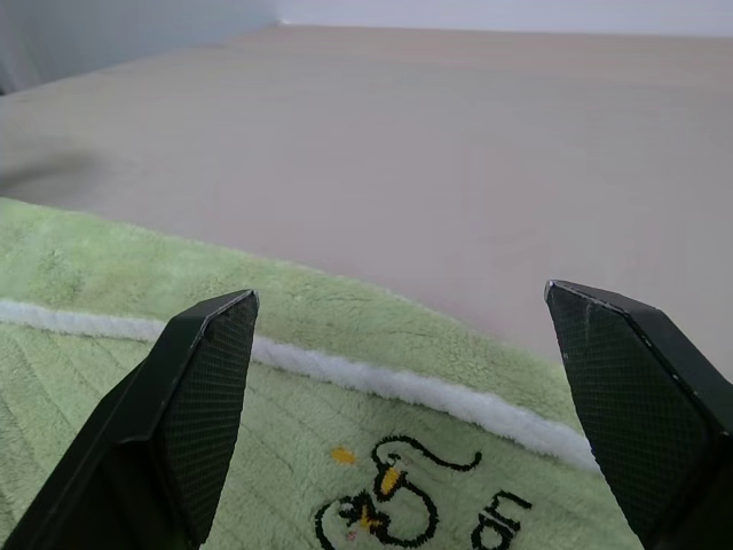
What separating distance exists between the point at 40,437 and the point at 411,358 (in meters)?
0.14

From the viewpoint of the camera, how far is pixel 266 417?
0.515 feet

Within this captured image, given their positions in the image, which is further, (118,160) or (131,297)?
(118,160)

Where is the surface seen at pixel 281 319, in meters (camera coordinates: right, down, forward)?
(-0.033, 0.019, 0.189)

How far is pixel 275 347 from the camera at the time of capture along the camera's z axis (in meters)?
0.18

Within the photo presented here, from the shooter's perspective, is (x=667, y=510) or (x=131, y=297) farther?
(x=131, y=297)

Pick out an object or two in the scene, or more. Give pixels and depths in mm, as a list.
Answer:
- white edging [377,380]: 157 mm

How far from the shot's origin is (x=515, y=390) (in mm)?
147

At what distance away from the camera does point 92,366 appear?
187 mm

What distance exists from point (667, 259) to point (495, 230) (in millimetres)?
78

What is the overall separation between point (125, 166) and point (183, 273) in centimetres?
19.6

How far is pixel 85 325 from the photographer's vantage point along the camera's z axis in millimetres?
204

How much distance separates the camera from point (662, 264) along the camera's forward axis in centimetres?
20.2

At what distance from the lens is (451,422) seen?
0.15m

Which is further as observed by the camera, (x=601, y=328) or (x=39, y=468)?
(x=39, y=468)

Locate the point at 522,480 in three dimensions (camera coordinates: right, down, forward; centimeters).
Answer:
(4.7, 6.0, 13.1)

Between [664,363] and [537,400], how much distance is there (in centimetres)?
8.4

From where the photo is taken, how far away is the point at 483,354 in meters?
0.15
